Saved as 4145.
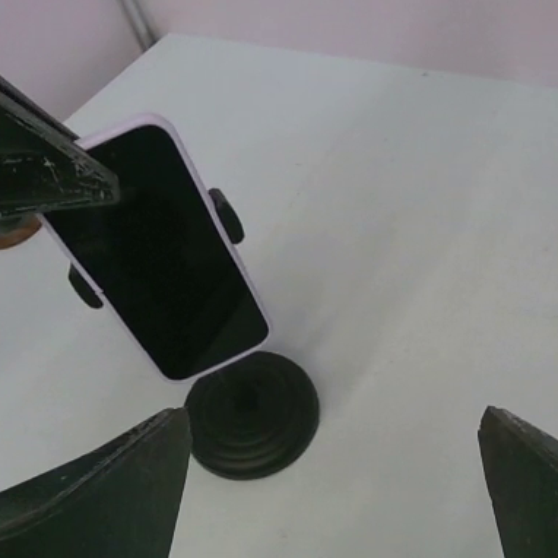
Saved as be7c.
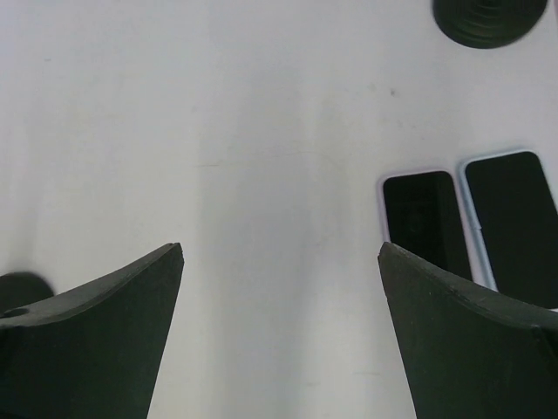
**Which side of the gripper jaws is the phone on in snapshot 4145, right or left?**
left

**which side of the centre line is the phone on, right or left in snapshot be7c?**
right

